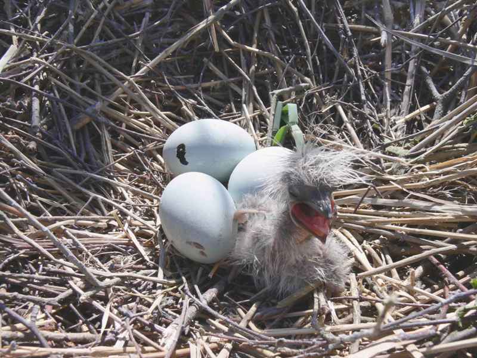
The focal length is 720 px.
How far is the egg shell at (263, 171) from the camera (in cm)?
42.7
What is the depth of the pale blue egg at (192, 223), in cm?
40.8
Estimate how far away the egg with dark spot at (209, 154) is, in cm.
44.7
